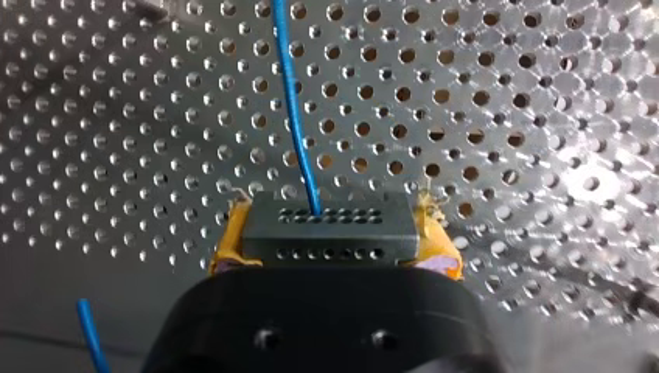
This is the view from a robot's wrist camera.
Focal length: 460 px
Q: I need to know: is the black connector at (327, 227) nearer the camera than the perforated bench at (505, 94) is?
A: Yes
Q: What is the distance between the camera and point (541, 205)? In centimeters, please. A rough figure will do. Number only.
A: 25
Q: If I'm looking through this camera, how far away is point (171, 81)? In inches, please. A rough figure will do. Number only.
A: 11
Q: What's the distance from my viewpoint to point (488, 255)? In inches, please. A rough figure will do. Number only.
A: 10
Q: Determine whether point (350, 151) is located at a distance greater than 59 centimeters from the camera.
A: No
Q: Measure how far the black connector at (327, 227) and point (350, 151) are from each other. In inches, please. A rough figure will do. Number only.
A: 6
